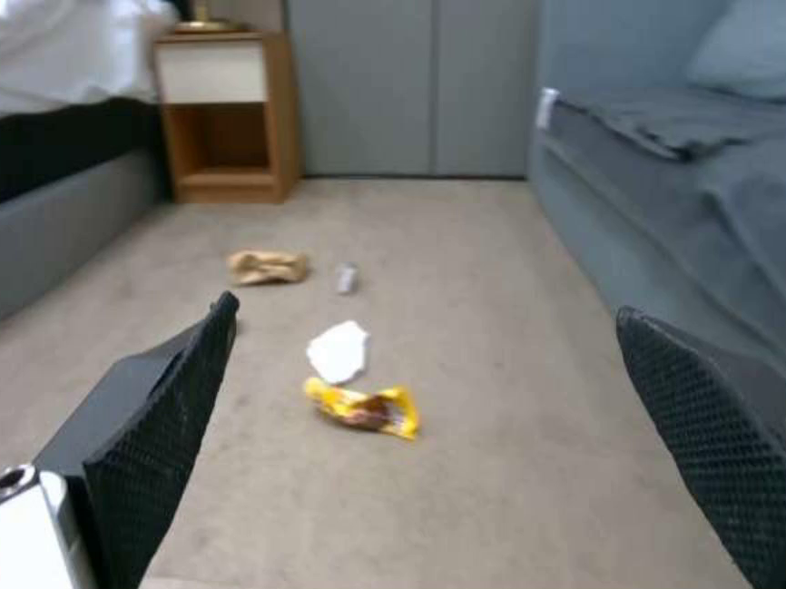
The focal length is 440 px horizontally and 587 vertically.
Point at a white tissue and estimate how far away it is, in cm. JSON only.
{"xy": [338, 350], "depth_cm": 86.0}
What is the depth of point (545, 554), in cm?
53.8
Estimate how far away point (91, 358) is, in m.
0.86
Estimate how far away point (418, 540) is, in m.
0.55
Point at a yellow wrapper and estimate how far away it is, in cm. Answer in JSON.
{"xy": [362, 409], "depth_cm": 70.2}
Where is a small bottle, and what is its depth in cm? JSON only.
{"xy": [346, 278], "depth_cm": 106.0}
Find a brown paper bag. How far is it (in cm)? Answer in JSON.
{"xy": [268, 268], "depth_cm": 108.9}
